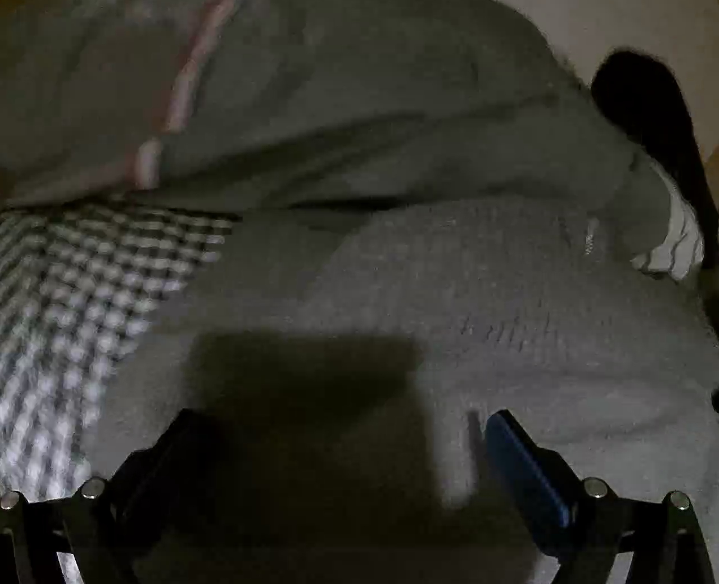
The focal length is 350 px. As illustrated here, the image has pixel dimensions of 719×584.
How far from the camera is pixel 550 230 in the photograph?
158mm

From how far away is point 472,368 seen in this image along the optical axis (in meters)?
0.112

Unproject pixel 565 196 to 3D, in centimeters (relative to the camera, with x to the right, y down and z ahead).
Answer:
(14.9, -7.2, 21.3)

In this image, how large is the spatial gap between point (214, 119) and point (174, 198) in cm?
5.1

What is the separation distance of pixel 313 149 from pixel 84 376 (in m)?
0.157

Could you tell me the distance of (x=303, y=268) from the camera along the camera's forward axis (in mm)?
141

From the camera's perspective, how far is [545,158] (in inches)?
8.11

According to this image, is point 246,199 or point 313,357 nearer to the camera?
point 313,357

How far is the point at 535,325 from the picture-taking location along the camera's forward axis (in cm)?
12.2

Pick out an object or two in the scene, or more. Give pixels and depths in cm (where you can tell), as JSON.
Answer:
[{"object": "olive garment", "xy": [323, 87], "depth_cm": 16.9}, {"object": "checked cloth", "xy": [29, 308]}, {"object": "grey knit sweater", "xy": [493, 308], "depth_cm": 12.6}, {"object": "grey knit garment", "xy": [465, 313], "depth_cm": 12.4}]

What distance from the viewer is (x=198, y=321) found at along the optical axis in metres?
0.122

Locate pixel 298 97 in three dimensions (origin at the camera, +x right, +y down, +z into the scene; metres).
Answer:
(-0.032, -0.106, 0.166)

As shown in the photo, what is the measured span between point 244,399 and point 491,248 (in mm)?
117

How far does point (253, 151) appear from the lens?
167 mm

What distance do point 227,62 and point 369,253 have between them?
142 millimetres

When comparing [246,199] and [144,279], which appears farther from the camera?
[246,199]

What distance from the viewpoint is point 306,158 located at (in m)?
0.177
